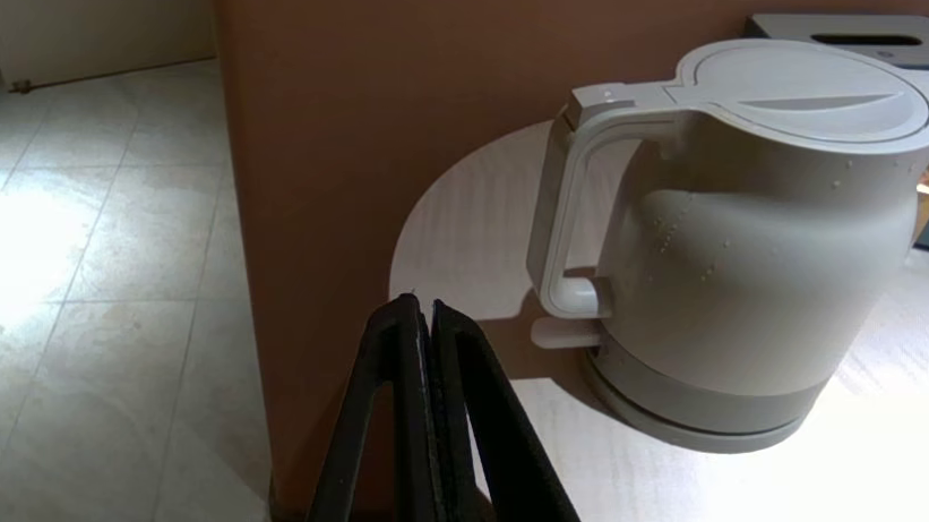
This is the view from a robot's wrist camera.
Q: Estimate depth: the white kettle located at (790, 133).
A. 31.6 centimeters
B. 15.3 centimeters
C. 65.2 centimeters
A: A
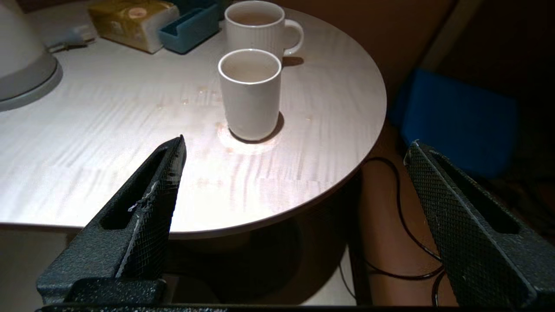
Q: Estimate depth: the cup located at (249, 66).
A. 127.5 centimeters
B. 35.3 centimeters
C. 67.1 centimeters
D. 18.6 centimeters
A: B
